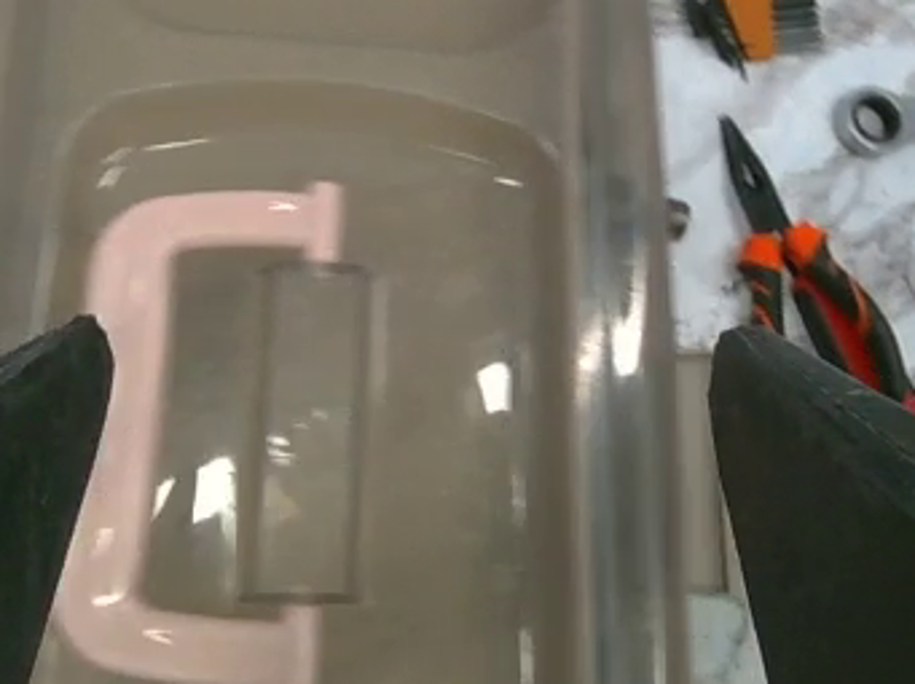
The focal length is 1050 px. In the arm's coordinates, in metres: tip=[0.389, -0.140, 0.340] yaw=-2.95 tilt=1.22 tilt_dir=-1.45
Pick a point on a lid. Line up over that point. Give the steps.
Lid: at (299, 114)
Spot straight below the gripper: (349, 453)
Gap right in the picture ≈ -0.017 m
Gap up in the picture ≈ 0.088 m
Picture right, in the arm's axes = (cos(yaw), sin(yaw)) = (cos(-2.95), sin(-2.95)) = (-0.982, -0.190)
Picture up, in the arm's axes = (-sin(yaw), cos(yaw)) = (0.190, -0.982)
Move = gap right · picture right + gap up · picture up = -0.017 · (-0.982, -0.190) + 0.088 · (0.190, -0.982) = (0.033, -0.083) m
Goal = tip + move = (0.389, -0.140) + (0.033, -0.083) = (0.422, -0.223) m
Distance to move = √(0.033² + (-0.083)²) = 0.089 m
Lined up to begin with (within 0.02 m)? 0.089 ≥ 0.02, so no
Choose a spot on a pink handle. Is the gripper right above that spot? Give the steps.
Pink handle: at (132, 637)
Spot straight below the gripper: (349, 453)
Gap right in the picture ≈ -0.047 m
Gap up in the picture ≈ -0.042 m
Picture right, in the arm's axes = (cos(yaw), sin(yaw)) = (cos(-2.95), sin(-2.95)) = (-0.982, -0.190)
Picture up, in the arm's axes = (-sin(yaw), cos(yaw)) = (0.190, -0.982)
Move = gap right · picture right + gap up · picture up = -0.047 · (-0.982, -0.190) + (-0.042) · (0.190, -0.982) = (0.038, 0.050) m
Goal = tip + move = (0.389, -0.140) + (0.038, 0.050) = (0.427, -0.090) m
Distance to move = √(0.038² + 0.050²) = 0.063 m
Lined up (within 0.02 m)? 0.063 ≥ 0.02, so no
